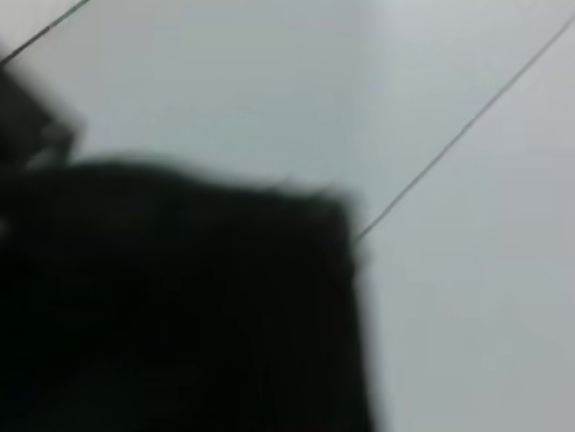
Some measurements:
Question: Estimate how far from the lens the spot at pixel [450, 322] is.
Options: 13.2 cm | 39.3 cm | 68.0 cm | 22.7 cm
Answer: 68.0 cm

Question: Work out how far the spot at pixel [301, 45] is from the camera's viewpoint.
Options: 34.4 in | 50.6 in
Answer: 34.4 in

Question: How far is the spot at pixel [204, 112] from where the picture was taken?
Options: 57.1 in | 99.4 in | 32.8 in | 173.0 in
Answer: 32.8 in

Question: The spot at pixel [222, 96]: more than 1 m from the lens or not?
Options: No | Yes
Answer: No

